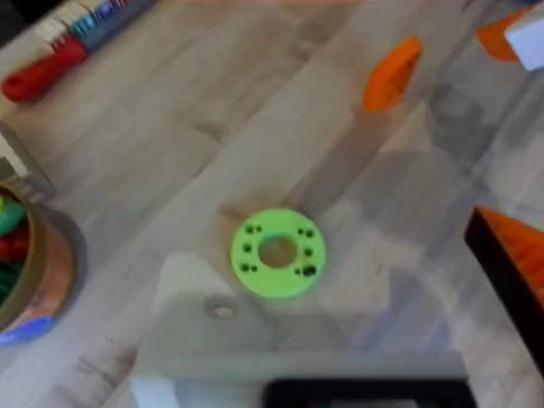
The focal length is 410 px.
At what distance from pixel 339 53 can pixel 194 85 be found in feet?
0.591

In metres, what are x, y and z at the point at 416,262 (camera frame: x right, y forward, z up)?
(0.139, 0.397, -0.056)

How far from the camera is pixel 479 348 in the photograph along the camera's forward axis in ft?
1.197

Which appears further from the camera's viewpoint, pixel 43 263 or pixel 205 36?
pixel 205 36

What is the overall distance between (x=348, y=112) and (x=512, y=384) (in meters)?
0.309

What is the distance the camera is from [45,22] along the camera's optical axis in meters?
0.504

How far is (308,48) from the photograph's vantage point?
0.510 metres

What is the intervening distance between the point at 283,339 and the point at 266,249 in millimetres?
85

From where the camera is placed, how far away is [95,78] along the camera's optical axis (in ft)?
1.641

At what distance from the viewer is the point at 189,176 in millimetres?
441

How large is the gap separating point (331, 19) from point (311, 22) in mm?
26

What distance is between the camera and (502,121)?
45.9 cm

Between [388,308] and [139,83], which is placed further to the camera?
[139,83]

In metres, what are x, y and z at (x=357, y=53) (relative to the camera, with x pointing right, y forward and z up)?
(0.104, 0.504, 0.183)

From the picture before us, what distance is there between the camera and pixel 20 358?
1.220 feet

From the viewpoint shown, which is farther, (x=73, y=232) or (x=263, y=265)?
(x=73, y=232)

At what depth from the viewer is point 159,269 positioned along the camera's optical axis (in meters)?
0.401
